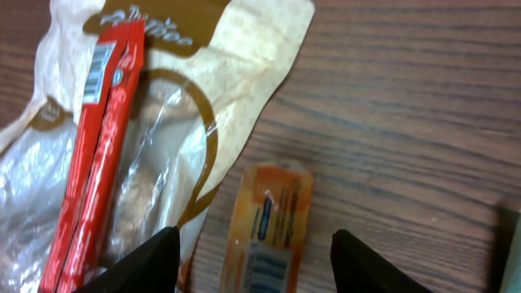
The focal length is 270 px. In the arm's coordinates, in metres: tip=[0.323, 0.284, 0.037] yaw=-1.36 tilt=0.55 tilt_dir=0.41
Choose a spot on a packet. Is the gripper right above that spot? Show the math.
Packet: pixel (266, 235)
Where the gripper would land: (257, 242)
Offset right in the image ≈ 0.004 m
Offset up in the image ≈ 0.004 m
Image right, in the arm's axes = (cos(yaw), sin(yaw)) = (cos(-1.36), sin(-1.36)) = (0.209, -0.978)
Image up, in the arm's axes = (-sin(yaw), cos(yaw)) = (0.978, 0.209)
Move = offset right × image right + offset up × image up = 0.004 × (0.209, -0.978) + 0.004 × (0.978, 0.209) = (0.005, -0.003) m
New position = tip + move = (0.323, 0.284) + (0.005, -0.003) = (0.328, 0.281) m
Length of the move = √(0.005² + (-0.003)²) = 0.006 m
Lined up (within 0.02 m)? 0.006 < 0.02, so yes
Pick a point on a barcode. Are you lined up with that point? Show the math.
Barcode: pixel (103, 49)
Where the gripper would land: (257, 242)
Offset right in the image ≈ -0.078 m
Offset up in the image ≈ 0.084 m
Image right, in the arm's axes = (cos(yaw), sin(yaw)) = (cos(-1.36), sin(-1.36)) = (0.209, -0.978)
Image up, in the arm's axes = (-sin(yaw), cos(yaw)) = (0.978, 0.209)
Move = offset right × image right + offset up × image up = -0.078 × (0.209, -0.978) + 0.084 × (0.978, 0.209) = (0.066, 0.094) m
New position = tip + move = (0.323, 0.284) + (0.066, 0.094) = (0.389, 0.378) m
Length of the move = √(0.066² + 0.094²) = 0.115 m
Lined up (within 0.02 m)? 0.115 ≥ 0.02, so no
